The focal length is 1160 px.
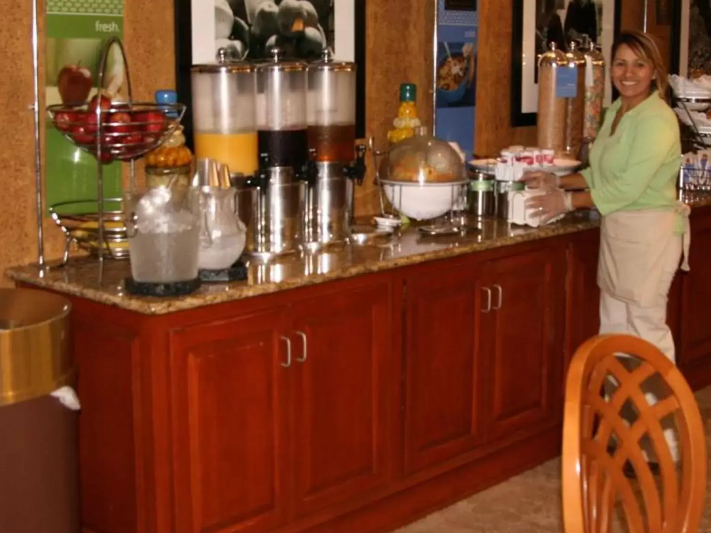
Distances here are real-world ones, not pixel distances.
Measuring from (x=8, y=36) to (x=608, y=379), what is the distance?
2383mm

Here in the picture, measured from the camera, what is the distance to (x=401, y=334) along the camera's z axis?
11.8 feet

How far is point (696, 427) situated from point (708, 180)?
3.35 metres

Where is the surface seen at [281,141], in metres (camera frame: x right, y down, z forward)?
(-0.23, -0.39, 3.64)

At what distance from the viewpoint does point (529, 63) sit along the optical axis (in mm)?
5134

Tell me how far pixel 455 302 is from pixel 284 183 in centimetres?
69

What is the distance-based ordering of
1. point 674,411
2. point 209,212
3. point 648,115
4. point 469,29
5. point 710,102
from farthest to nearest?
point 710,102 → point 469,29 → point 648,115 → point 209,212 → point 674,411

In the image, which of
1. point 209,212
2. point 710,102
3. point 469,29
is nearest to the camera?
point 209,212

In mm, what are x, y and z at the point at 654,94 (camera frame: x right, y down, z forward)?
(1041, -599, 3985)

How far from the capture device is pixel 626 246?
402 centimetres

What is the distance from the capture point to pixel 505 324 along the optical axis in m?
4.01

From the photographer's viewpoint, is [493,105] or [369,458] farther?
[493,105]

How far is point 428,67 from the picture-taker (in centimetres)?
462

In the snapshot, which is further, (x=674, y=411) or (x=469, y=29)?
(x=469, y=29)

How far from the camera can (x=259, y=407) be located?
3.21 metres

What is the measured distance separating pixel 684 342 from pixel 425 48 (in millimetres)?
1740

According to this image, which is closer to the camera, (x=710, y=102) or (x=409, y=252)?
(x=409, y=252)

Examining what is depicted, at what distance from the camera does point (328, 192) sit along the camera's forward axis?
3.76m

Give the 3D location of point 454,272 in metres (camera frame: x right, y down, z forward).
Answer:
(0.32, 0.02, 3.76)

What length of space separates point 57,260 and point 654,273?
2009mm

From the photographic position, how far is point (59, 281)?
3.19 m

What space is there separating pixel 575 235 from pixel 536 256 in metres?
0.25

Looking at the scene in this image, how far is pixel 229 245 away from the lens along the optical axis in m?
3.18
